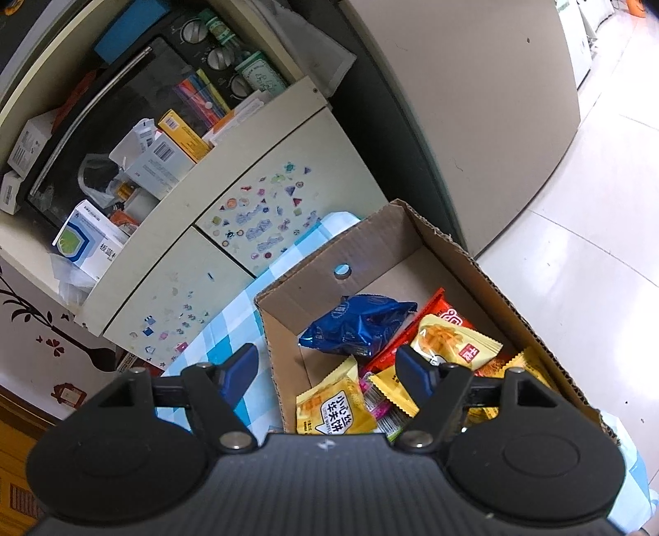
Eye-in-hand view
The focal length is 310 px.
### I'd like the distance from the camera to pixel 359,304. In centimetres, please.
I'd estimate 26.8 cm.

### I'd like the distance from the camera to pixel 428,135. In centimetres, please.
I'd estimate 38.6 cm.

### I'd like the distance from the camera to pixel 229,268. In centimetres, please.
I'd estimate 47.1 cm.

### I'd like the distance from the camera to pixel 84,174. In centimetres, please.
I'd estimate 38.3 cm.

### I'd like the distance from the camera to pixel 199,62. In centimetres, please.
I'd estimate 35.8 cm.

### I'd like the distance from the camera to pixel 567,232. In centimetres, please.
I'd estimate 50.2 cm.

